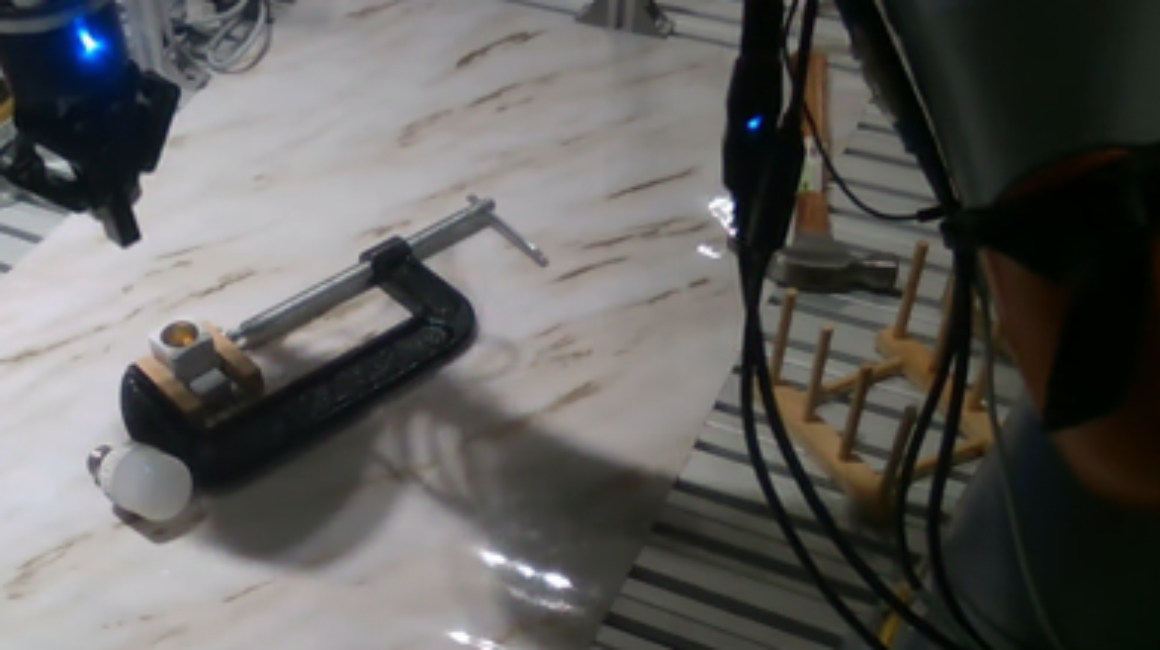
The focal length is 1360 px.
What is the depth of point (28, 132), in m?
0.795
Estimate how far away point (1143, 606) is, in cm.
64.2
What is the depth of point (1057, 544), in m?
0.658
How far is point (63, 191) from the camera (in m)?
0.831
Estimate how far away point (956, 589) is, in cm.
68.9
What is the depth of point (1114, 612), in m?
0.644
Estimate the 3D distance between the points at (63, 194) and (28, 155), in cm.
3.3
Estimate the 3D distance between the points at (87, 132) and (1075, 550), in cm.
58.7
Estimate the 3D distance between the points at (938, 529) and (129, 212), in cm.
52.6
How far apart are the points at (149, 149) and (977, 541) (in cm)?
53.9
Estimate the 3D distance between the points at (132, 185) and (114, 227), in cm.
3.0
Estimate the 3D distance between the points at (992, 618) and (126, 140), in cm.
56.3
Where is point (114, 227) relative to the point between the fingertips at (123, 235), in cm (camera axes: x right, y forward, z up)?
-0.1, -2.4, 0.1
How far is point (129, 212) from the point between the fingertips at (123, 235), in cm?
2.6
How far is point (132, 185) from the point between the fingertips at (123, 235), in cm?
4.5
